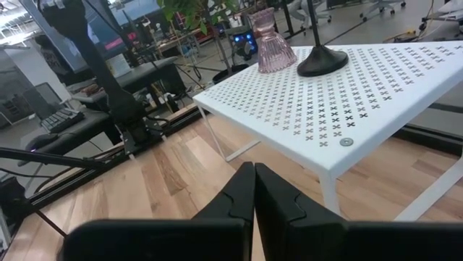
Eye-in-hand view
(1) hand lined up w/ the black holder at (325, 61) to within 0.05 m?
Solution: Nope.
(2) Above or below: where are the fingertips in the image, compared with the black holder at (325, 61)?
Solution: Below.
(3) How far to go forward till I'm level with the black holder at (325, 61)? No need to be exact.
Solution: 0.23 m.
